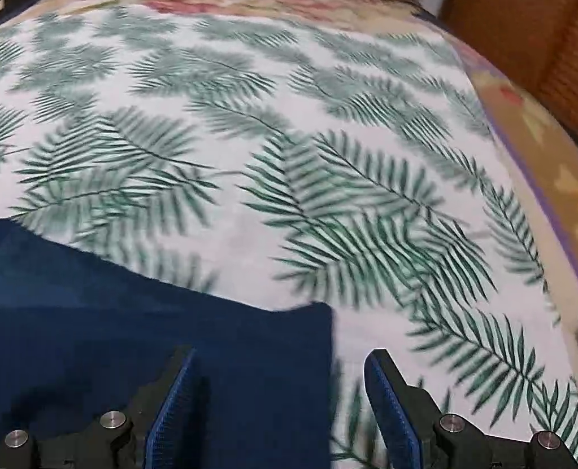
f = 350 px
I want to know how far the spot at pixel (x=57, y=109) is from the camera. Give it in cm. The depth is 29.4 cm.
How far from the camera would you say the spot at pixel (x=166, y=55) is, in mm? 407 mm or so.
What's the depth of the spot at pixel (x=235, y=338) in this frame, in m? I'd estimate 0.161 m.
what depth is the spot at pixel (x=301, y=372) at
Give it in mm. About 156 mm.
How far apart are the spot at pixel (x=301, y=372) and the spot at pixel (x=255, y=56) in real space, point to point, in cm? I'd say 41.3 cm.
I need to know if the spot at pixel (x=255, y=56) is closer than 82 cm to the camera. Yes.
